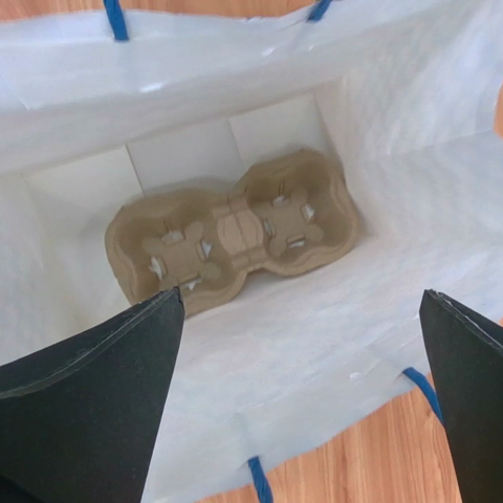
Would the gripper have to move left or right to meet the brown pulp carrier at pixel 230,231? Tell me briefly. Left.
What advance is still needed to bring the fingertips level with the brown pulp carrier at pixel 230,231? Tell me briefly. Around 18 centimetres forward.
